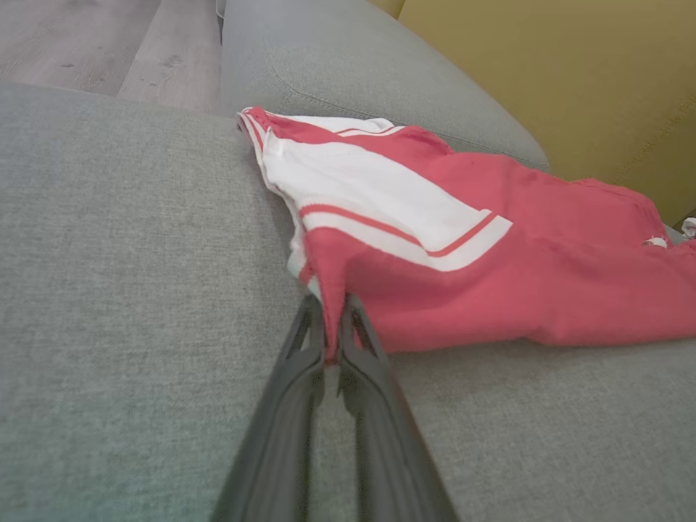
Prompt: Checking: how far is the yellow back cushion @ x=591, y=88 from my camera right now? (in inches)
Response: 26

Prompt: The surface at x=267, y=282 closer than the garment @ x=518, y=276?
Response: yes

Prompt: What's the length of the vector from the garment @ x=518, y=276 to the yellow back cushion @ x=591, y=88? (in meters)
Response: 0.70

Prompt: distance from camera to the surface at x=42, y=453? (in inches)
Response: 3

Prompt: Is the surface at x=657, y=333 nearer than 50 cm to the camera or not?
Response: yes

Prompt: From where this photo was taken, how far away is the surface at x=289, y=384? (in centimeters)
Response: 7

